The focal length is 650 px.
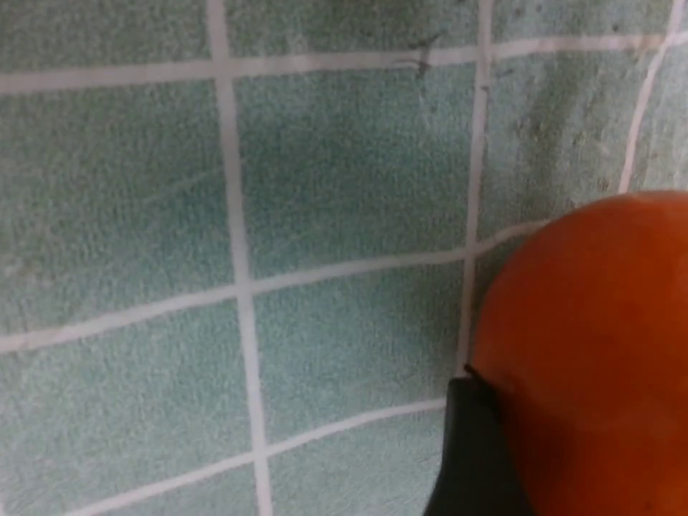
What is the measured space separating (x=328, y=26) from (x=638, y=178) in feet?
0.284

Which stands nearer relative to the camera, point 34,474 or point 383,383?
point 34,474

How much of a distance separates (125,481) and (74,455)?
12 mm

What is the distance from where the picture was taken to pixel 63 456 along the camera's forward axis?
0.370ft

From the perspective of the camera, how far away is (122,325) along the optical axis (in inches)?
4.33

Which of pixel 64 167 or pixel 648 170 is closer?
pixel 64 167

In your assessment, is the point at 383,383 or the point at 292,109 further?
the point at 383,383

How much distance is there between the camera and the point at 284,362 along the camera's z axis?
0.124 m

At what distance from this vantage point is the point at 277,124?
0.358ft

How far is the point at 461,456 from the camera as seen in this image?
0.285 feet

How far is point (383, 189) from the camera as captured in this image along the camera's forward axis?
123mm

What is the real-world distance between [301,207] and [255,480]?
0.196ft

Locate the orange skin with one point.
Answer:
(646, 344)

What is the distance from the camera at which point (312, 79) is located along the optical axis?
11.0 cm

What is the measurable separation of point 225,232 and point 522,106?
66 mm

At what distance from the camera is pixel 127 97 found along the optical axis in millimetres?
97

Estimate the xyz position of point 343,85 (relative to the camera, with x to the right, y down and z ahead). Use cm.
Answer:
(0.0, -3.0, 11.3)

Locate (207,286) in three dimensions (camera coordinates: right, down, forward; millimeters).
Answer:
(-24, 5, 113)
